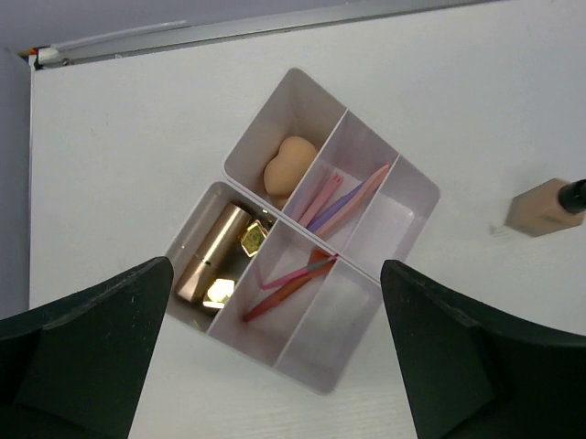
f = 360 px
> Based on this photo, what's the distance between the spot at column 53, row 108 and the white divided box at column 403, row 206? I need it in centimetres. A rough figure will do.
41 cm
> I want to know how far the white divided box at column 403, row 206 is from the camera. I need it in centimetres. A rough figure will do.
36 cm
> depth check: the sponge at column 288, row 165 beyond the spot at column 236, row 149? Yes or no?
yes
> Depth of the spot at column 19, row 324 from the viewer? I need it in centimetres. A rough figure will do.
8 cm
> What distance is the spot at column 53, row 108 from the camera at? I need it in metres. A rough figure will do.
0.41 m
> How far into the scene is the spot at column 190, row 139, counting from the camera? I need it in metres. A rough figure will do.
0.39 m
